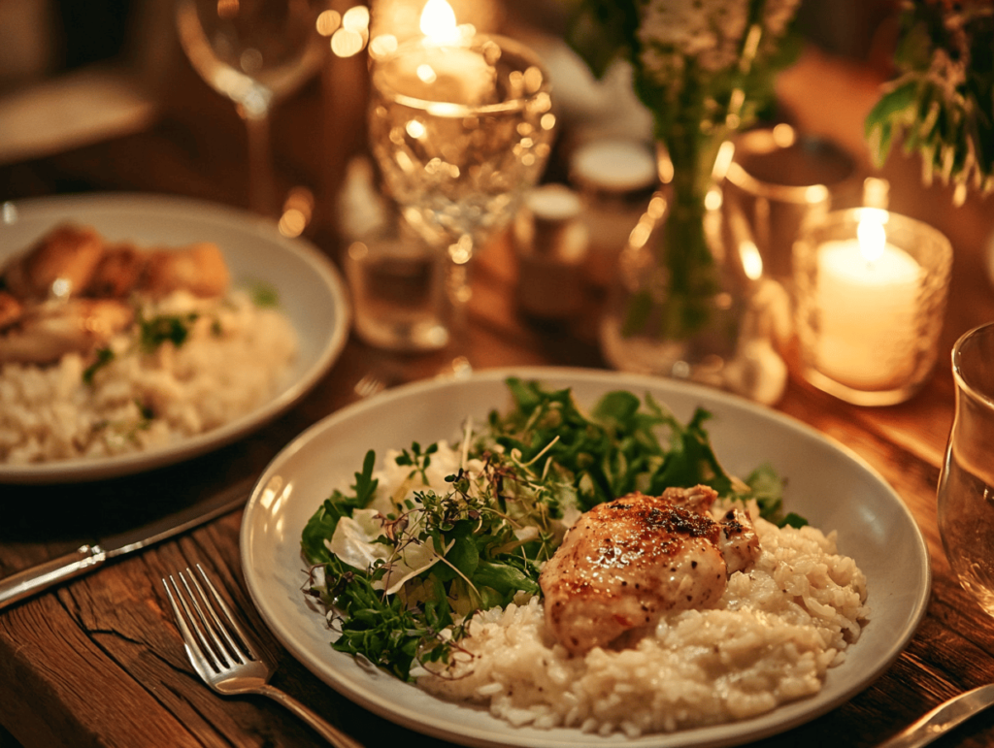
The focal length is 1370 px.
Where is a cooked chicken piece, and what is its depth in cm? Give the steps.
Location: (643, 566)
Edge pixels: (546, 609), (747, 515)
Apparent size = √((747 - 546)² + (609 - 515)²) = 222 px
True size ≈ 8.0 cm
Distance from the camera = focal length · true size / apparent size = 1370 · 8.0 / 222 = 49.4 cm
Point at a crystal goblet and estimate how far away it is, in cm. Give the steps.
Location: (460, 140)
Edge pixels: (454, 329), (462, 39)
Apparent size = √((462 - 454)² + (329 - 39)²) = 290 px
True size ≈ 13.6 cm
Distance from the camera = focal length · true size / apparent size = 1370 · 13.6 / 290 = 64.2 cm
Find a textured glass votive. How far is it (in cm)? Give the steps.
Location: (869, 303)
Edge pixels: (867, 405), (873, 208)
Apparent size = √((873 - 867)² + (405 - 208)²) = 197 px
True size ≈ 9.5 cm
Distance from the camera = focal length · true size / apparent size = 1370 · 9.5 / 197 = 66.1 cm
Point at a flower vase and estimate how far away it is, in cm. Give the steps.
Location: (696, 301)
Edge pixels: (645, 213), (757, 401)
Apparent size = √((757 - 645)² + (401 - 213)²) = 219 px
True size ≈ 10.8 cm
Distance from the camera = focal length · true size / apparent size = 1370 · 10.8 / 219 = 67.6 cm
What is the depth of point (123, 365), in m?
0.632
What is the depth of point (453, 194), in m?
0.636
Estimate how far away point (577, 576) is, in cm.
49.0
